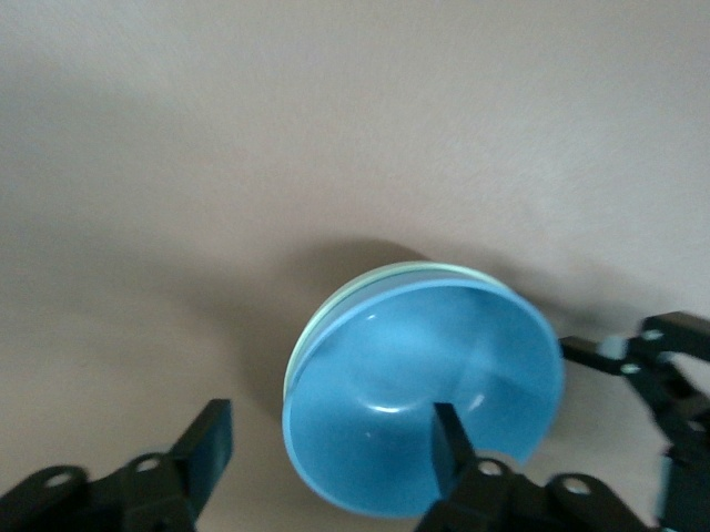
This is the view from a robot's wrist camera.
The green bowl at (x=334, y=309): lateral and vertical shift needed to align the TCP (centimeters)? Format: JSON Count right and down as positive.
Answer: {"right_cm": 0.1, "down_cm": -4.6}
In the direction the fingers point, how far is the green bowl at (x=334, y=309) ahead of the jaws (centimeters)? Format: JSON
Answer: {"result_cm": 1.3}
